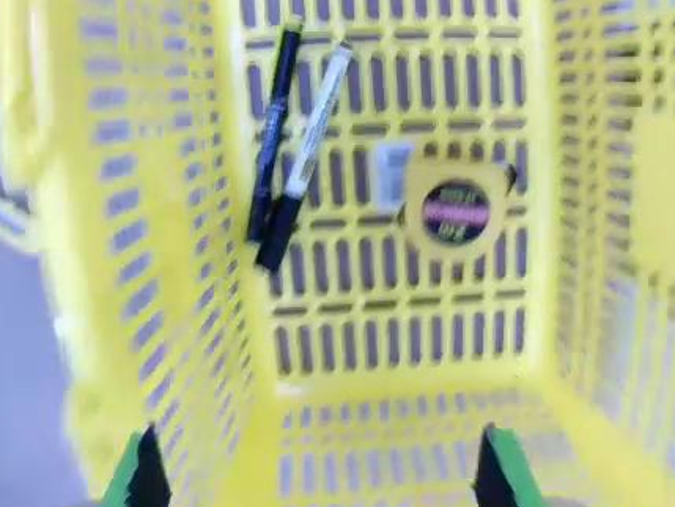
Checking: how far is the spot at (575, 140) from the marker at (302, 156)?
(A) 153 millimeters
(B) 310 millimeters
(A) 153 millimeters
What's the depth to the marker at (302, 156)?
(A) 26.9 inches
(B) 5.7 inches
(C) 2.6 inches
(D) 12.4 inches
(D) 12.4 inches
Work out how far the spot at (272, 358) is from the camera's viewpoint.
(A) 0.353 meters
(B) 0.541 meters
(A) 0.353 meters
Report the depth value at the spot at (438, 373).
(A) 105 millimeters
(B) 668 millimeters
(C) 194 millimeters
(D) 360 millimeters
(D) 360 millimeters
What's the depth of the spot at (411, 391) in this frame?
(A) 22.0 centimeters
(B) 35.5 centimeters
(B) 35.5 centimeters
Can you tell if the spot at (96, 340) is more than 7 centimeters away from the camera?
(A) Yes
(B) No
(A) Yes
